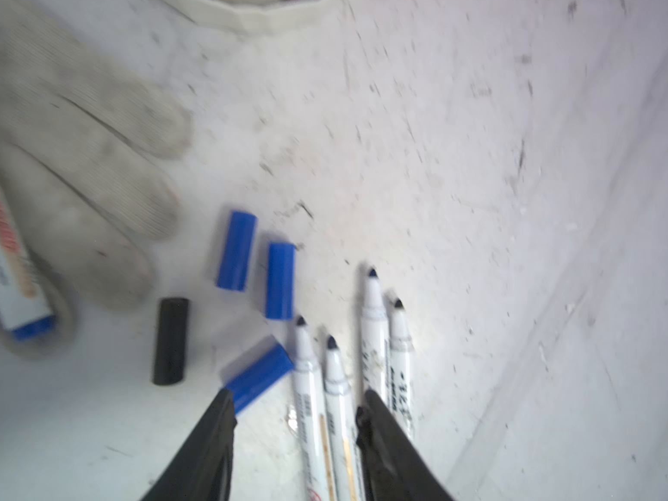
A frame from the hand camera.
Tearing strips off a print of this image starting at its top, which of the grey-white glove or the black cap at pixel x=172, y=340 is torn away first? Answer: the grey-white glove
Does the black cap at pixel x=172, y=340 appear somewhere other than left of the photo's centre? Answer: no
